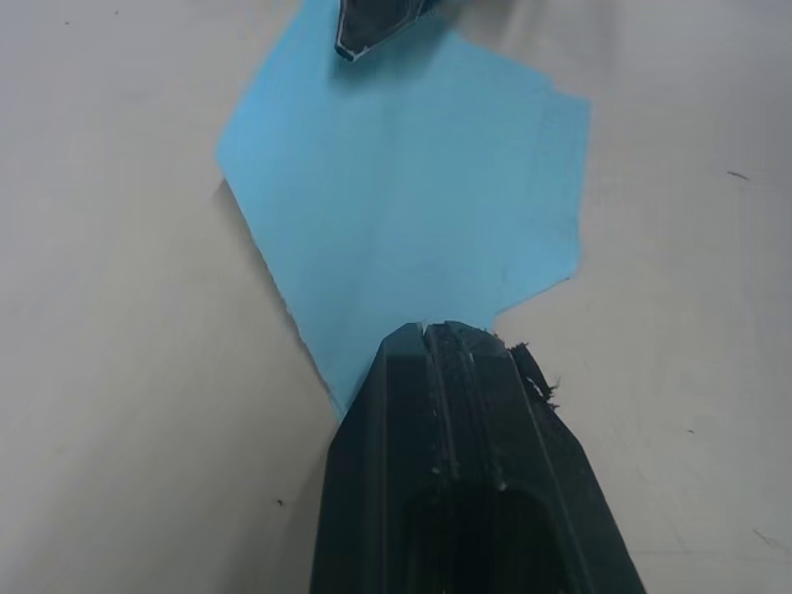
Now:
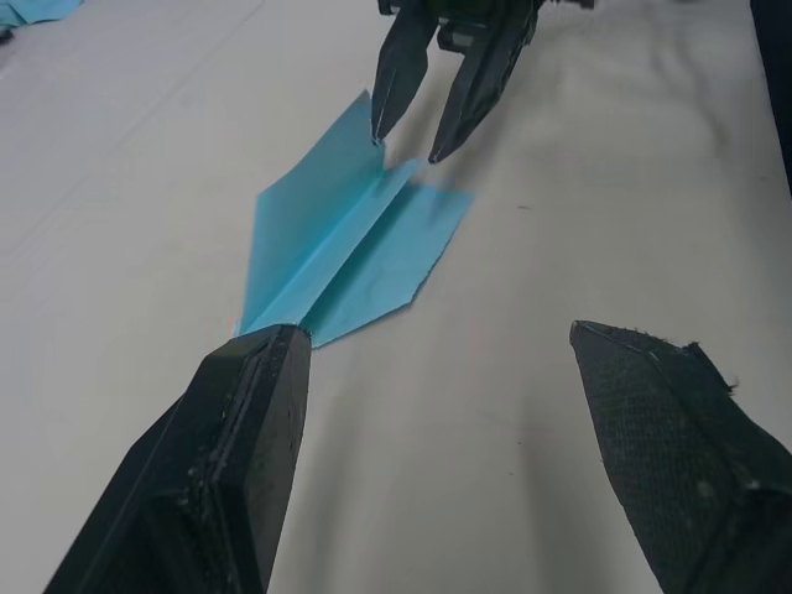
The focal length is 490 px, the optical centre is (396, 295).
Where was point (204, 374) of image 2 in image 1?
on the gripper
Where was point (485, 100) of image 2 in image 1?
moved
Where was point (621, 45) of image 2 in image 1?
out of view
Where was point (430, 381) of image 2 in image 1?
[641, 394]
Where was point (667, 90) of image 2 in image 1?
out of view
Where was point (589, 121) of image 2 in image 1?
out of view
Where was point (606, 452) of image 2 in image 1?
on the gripper
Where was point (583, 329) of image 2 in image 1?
on the gripper
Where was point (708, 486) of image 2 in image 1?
on the gripper
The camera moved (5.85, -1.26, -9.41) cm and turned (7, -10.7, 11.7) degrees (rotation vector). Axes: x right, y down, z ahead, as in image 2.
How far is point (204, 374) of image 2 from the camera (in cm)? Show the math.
In image 1: it moves with the camera, so can't triangulate
Estimated depth ≈ 7.2 cm
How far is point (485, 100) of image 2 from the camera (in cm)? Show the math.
In image 1: it moved, so can't triangulate
Estimated depth ≈ 19.2 cm
